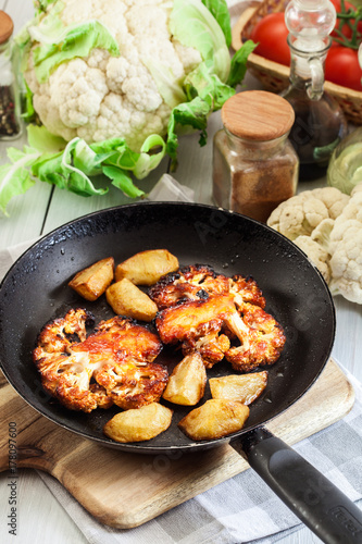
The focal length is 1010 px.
est. length of the glass spice jar near [254, 155]:
0.118 m.
the glass spice jar near [254, 155] width:
0.078 m.
the wooden jar lid near [258, 115] longest visible dimension:
0.066 m.
larger item between the roasted cauliflower steak near [99, 362] and the golden potato slice near [138, 423]:
The roasted cauliflower steak.
distance from camera to the dark liquid in bottle:
1.016 m.
the dark liquid in bottle real-world length:
0.079 m.
Euclidean the red tomato near [272, 38]–the golden potato slice near [138, 423]:
0.518 m.
Euclidean the dark liquid in bottle near [315, 133]–the glass spice jar near [254, 155]:
0.112 m.
